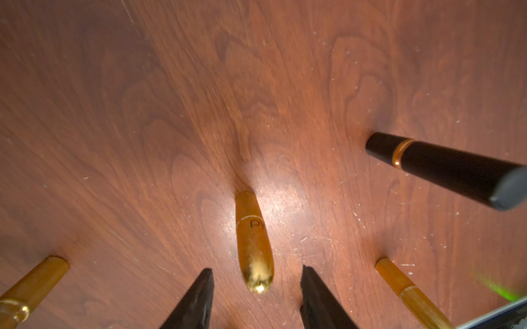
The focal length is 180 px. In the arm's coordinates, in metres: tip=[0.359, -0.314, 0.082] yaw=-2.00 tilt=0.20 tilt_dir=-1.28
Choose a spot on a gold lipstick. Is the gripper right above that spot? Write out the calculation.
Gold lipstick: pixel (253, 242)
Spot straight below the gripper: (259, 273)
Offset right in the image ≈ -0.002 m
Offset up in the image ≈ 0.010 m
Image right, in the arm's axes = (cos(yaw), sin(yaw)) = (cos(-2.00), sin(-2.00)) = (-0.416, -0.909)
Image up, in the arm's axes = (-sin(yaw), cos(yaw)) = (0.909, -0.416)
Move = offset right · image right + offset up · image up = -0.002 · (-0.416, -0.909) + 0.010 · (0.909, -0.416) = (0.010, -0.002) m
Goal = tip + move = (0.359, -0.314) + (0.010, -0.002) = (0.369, -0.316) m
Distance to move = √(0.010² + (-0.002)²) = 0.010 m
Lined up (within 0.02 m)? 0.010 < 0.02, so yes
